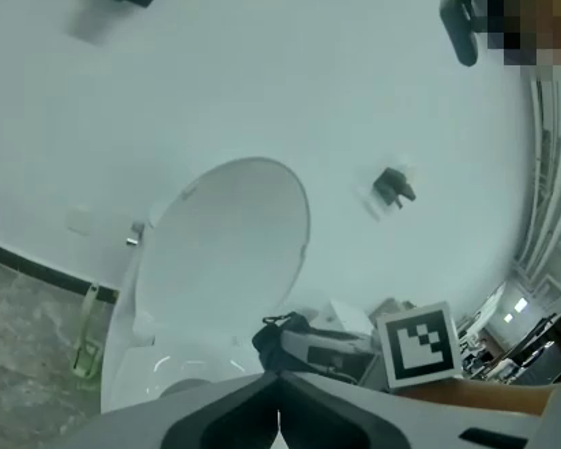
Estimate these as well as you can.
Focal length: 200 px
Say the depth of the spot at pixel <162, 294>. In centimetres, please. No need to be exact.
37 centimeters

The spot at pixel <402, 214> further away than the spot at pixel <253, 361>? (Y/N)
Y

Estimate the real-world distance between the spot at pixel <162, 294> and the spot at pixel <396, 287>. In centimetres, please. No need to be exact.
150 centimeters

